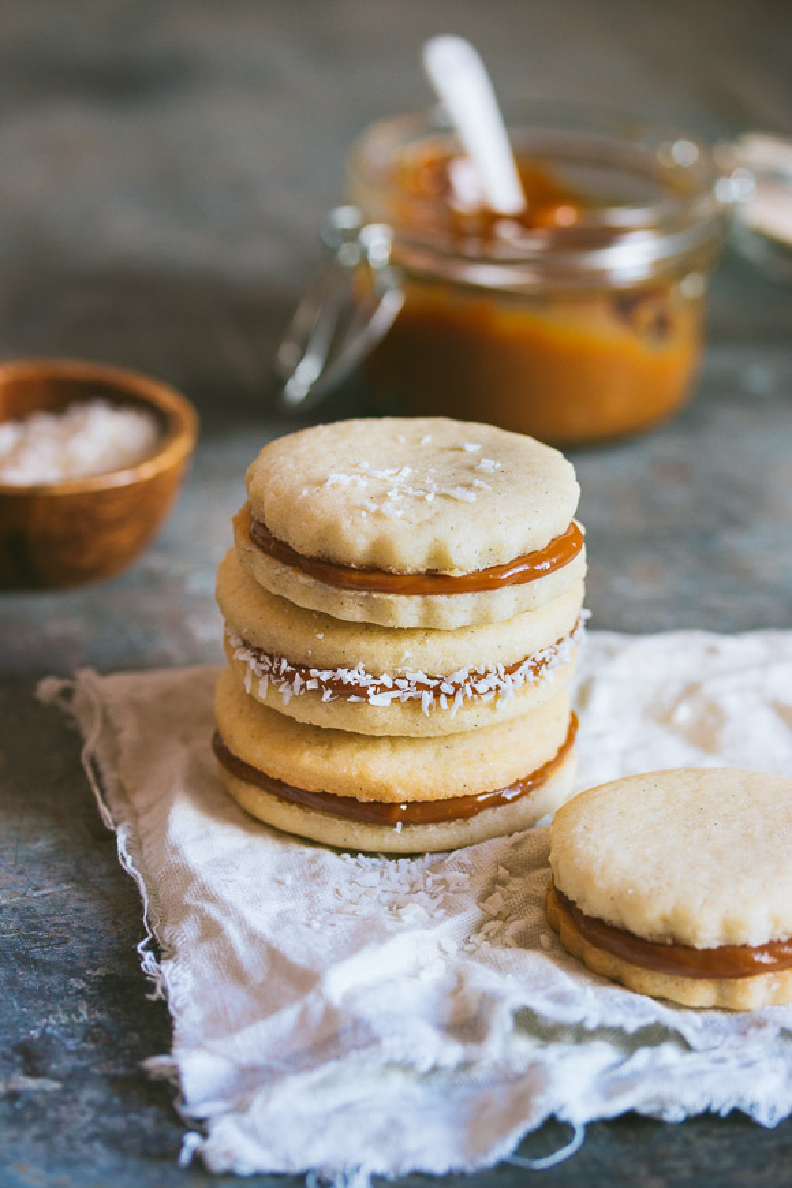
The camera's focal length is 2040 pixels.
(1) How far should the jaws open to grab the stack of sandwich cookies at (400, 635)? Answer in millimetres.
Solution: Probably around 60 mm.
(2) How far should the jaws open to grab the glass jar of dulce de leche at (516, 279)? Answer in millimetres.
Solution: Probably around 109 mm.
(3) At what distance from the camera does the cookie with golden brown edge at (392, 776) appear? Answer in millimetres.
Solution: Around 344 mm.
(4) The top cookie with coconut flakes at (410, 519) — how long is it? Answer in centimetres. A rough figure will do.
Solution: About 6 cm.
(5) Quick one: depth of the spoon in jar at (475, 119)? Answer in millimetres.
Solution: 516 mm, roughly.
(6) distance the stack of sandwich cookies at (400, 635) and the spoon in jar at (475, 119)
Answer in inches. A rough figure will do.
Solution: roughly 9 in
